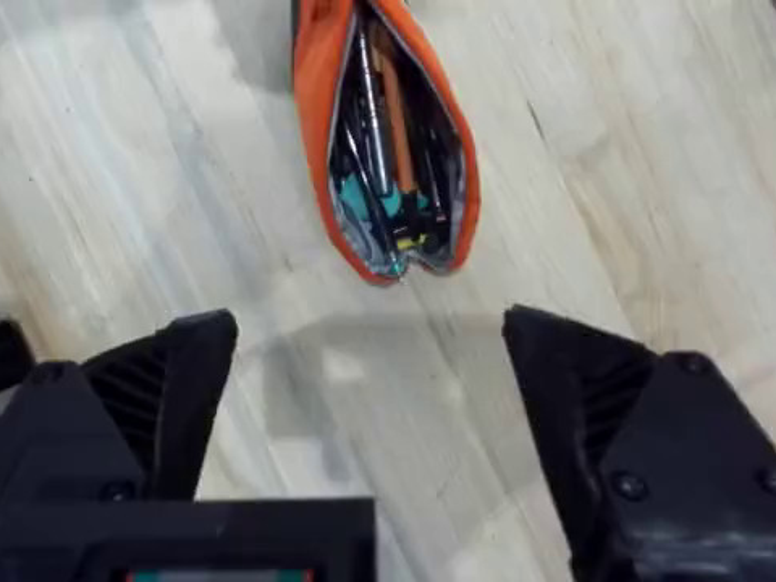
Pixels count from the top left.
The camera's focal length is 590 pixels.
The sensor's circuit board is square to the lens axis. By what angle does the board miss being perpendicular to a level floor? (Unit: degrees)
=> 86 deg
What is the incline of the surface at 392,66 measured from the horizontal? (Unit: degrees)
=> 7 deg
